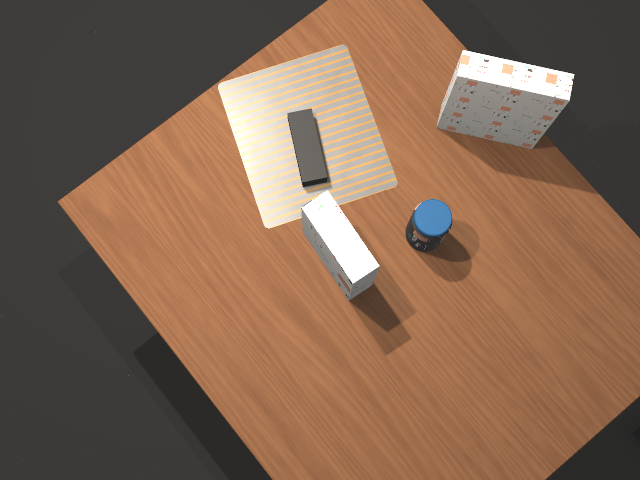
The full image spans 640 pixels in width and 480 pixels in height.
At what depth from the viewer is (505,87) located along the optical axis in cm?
156.6

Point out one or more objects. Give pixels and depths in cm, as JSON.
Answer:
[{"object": "jar", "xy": [428, 225], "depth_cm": 164.4}, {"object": "box", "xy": [338, 245], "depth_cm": 156.2}]

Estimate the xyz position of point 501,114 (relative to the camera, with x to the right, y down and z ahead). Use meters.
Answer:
(0.361, -0.250, 1.690)

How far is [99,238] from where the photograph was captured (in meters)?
1.786

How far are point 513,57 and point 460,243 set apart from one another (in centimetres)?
107.2

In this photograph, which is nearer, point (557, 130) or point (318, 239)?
point (318, 239)

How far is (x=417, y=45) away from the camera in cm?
188.2

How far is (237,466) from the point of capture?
237.3 cm

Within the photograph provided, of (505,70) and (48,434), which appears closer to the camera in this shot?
(505,70)

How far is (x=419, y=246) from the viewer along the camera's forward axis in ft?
5.704

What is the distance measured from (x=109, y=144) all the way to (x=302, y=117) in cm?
97.5

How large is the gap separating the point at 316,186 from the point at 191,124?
305mm

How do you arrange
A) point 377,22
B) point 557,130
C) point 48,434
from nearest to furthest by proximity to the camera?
point 377,22 → point 48,434 → point 557,130

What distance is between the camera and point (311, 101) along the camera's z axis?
6.077 ft

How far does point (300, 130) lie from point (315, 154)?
0.062 metres

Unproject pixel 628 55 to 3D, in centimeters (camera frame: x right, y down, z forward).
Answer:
(95.9, -57.4, 264.2)

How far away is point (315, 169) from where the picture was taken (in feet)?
5.841

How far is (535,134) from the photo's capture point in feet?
5.735
